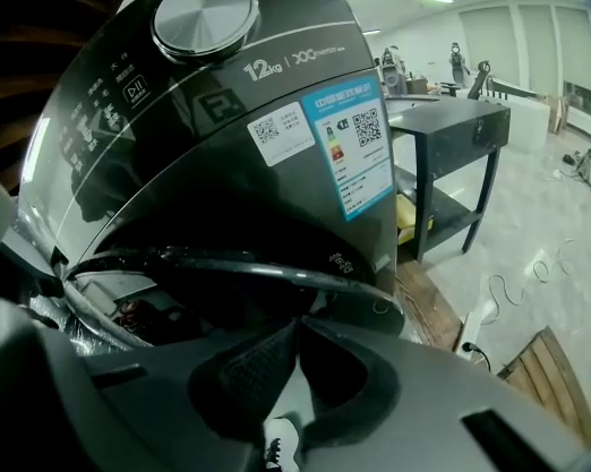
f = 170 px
Q: Compare the depth of the spot at (362,248) and the spot at (251,118). Which is farther?
(A) the spot at (251,118)
(B) the spot at (362,248)
A: (B)
Q: What is the depth value of the spot at (354,83)?
(A) 17.2 centimeters
(B) 9.6 centimeters
(C) 5.4 centimeters
A: (B)
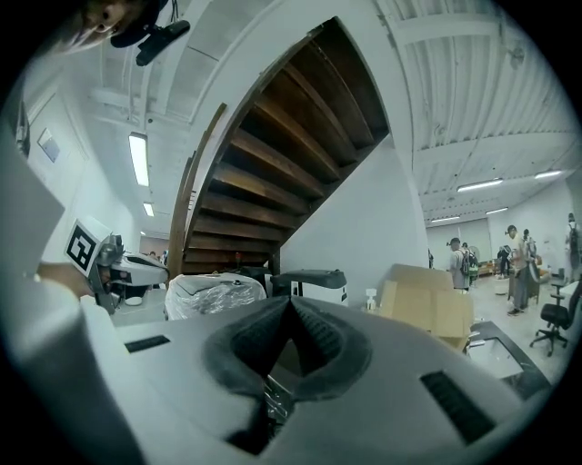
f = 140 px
Q: Compare the depth of the spot at (354,204) and the white panel at pixel (319,294). Which is farther?
(A) the spot at (354,204)
(B) the white panel at pixel (319,294)
A: (A)
Q: What is the depth value of the spot at (365,199)?
(A) 131.2 centimeters
(B) 81.5 centimeters
(C) 50.7 centimeters
(D) 211.0 centimeters
A: (A)
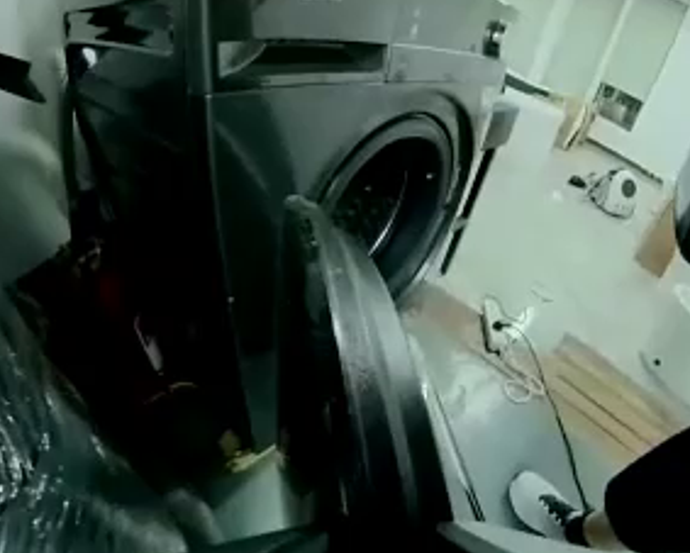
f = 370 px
Q: Compare the depth of the spot at (649,57) and the spot at (337,101). Which is farther?
(A) the spot at (649,57)
(B) the spot at (337,101)
A: (A)
Q: What is the depth value of the spot at (444,40)?
(A) 43.3 centimeters
(B) 9.3 centimeters
(C) 4.3 centimeters
(D) 20.1 centimeters
A: (A)
